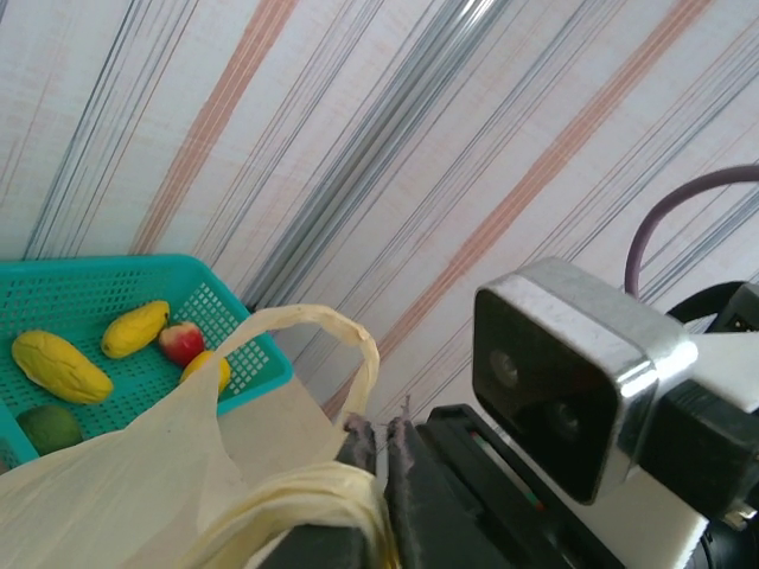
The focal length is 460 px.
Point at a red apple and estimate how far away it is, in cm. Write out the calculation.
Location: (180, 340)
Endpoints: (166, 355), (197, 327)
Size in pixels = sqrt((197 - 166)^2 + (355 - 327)^2) = 42 px
True size ≈ 5.8 cm
Depth = focal length * true size / size in pixels = 460 * 5.8 / 42 = 63.5 cm
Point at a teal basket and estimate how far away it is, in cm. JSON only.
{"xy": [72, 296], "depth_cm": 58.2}
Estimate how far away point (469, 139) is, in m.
0.740
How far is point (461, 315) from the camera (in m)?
0.750
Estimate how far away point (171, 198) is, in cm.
62.7
